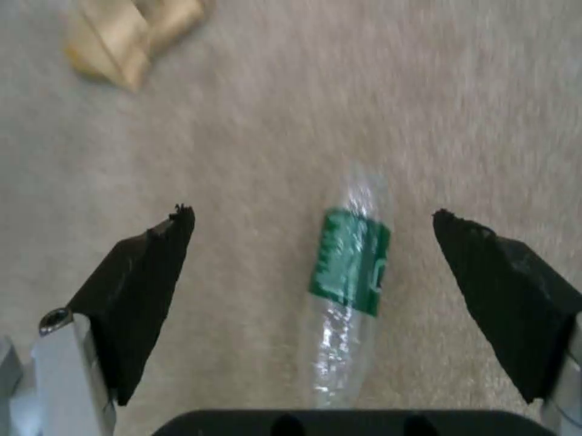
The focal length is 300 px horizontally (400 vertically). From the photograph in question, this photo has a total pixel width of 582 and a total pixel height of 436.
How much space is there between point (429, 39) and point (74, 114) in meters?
0.419

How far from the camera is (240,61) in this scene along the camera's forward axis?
344mm

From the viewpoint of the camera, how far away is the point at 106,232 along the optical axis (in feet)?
1.015

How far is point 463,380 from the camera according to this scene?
24.5 centimetres

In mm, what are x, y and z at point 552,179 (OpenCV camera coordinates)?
(249, -28, 277)

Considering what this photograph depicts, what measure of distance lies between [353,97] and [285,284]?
16.7cm

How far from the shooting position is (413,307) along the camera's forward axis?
263 millimetres

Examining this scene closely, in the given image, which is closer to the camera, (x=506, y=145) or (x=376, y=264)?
(x=376, y=264)

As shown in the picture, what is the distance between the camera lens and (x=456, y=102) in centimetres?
30.5

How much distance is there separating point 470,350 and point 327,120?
211 millimetres

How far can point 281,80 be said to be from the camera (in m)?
0.332

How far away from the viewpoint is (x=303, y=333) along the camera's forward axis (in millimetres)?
252

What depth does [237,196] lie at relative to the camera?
0.999ft

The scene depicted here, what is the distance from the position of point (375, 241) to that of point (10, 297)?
14.44 inches

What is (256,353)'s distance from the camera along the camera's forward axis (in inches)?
10.51

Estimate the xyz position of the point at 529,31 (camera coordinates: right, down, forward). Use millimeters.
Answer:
(259, -153, 315)

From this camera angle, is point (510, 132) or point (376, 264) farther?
point (510, 132)

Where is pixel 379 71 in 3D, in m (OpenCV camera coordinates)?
(0.097, -0.122, 0.323)

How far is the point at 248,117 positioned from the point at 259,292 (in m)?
0.146

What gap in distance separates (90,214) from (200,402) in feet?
0.637

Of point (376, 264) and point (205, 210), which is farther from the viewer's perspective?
point (205, 210)
